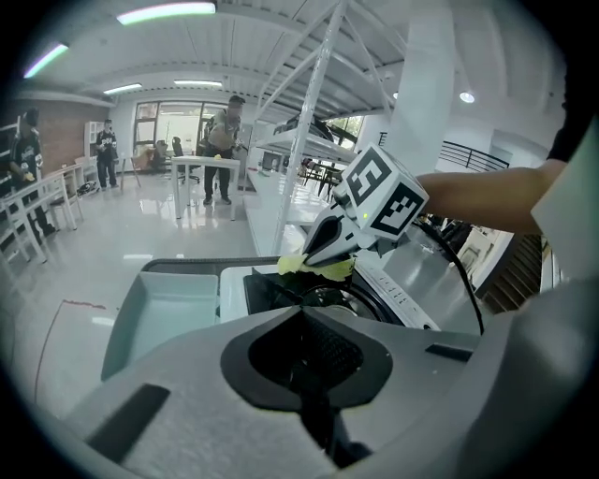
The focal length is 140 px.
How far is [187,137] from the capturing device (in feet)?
9.937

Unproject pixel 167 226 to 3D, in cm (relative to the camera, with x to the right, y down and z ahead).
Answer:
(-156.5, -11.5, 133.5)

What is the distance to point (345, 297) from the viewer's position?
205mm

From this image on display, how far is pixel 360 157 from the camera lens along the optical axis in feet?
0.479

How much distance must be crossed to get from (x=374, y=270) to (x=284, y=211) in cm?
46.0

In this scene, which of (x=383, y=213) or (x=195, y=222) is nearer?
(x=383, y=213)

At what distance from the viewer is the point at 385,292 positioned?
0.759 ft

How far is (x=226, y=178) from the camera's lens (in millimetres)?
2043

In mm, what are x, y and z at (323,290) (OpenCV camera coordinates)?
(40, 84, 207)

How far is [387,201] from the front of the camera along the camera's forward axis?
0.377 feet

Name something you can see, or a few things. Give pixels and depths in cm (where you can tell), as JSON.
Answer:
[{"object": "tray", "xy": [154, 313]}, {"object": "cloth", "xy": [314, 267], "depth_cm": 23.0}, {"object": "stove", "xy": [282, 291], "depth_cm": 17.5}]

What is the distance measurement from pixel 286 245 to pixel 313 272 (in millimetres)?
1161

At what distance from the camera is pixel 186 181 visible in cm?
171.3

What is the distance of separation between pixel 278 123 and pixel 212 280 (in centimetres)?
150.8

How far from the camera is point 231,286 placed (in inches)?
6.98

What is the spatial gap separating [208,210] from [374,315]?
233.2 cm

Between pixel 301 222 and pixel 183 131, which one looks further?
pixel 183 131

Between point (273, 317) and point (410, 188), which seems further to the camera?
point (410, 188)
